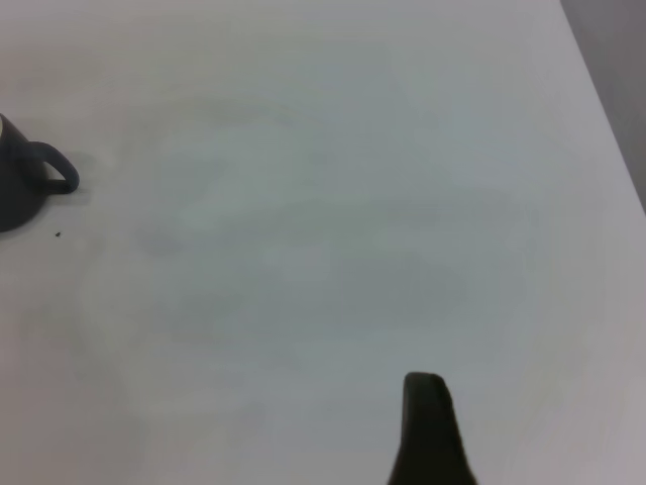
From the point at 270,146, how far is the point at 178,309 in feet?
0.61

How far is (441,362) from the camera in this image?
0.49 meters

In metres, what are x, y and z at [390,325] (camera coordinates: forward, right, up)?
(0.506, 0.060, -0.064)

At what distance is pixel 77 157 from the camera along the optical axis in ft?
1.92

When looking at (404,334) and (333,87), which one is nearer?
(404,334)

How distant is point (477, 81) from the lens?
2.102 ft

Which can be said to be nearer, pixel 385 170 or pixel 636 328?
pixel 636 328

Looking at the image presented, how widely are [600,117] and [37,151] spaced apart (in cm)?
52.9

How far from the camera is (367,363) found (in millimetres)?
490

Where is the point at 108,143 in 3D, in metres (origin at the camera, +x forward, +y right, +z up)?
(0.594, -0.201, 0.100)

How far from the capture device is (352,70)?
64.7 centimetres

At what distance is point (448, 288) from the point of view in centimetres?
52.4

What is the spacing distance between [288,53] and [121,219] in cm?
25.5

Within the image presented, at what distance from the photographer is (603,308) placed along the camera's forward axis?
1.695 ft

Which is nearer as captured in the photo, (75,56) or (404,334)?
(404,334)

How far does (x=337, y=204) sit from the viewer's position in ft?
1.85

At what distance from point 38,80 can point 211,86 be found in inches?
6.93

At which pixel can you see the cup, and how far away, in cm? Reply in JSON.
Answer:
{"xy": [16, 193], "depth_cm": 53.1}
